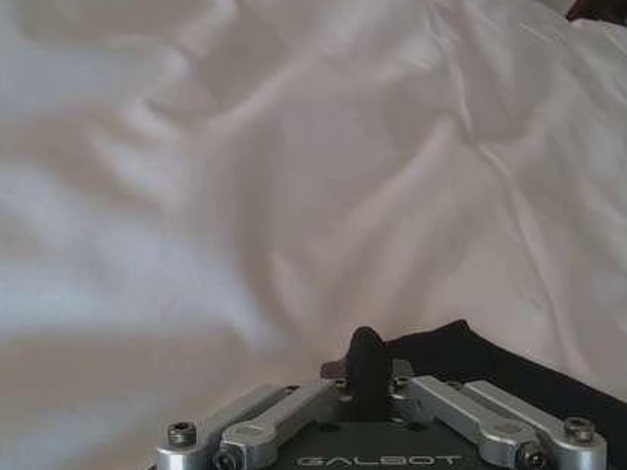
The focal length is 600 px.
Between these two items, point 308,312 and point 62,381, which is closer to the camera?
point 62,381

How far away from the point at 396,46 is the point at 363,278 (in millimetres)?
288

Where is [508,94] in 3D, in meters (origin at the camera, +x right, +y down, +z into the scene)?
(0.177, -0.128, 0.537)

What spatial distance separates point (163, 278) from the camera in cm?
19.8

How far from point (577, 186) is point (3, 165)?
37.8 cm

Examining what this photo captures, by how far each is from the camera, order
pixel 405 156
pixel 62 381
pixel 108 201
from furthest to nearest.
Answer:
pixel 405 156 → pixel 108 201 → pixel 62 381

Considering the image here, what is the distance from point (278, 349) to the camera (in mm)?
197

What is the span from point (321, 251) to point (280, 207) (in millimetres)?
25

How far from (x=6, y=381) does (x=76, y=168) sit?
8.2 cm

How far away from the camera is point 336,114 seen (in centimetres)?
32.3

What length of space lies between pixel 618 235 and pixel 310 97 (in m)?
0.23

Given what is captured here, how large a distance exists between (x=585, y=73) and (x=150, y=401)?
2.632 feet

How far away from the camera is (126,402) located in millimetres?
164

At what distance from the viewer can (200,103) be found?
0.880 ft

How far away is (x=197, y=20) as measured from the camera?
0.34m

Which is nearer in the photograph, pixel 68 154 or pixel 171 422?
pixel 171 422

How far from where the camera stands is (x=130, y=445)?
154mm

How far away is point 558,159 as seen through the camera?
1.510 ft

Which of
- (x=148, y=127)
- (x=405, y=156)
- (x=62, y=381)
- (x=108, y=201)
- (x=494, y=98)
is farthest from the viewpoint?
(x=494, y=98)

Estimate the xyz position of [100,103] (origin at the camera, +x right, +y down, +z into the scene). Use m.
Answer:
(-0.084, -0.052, 0.236)

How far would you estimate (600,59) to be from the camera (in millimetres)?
936

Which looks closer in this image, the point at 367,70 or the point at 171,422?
the point at 171,422

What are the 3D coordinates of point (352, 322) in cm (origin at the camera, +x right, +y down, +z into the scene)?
(1.5, 3.2, 22.0)
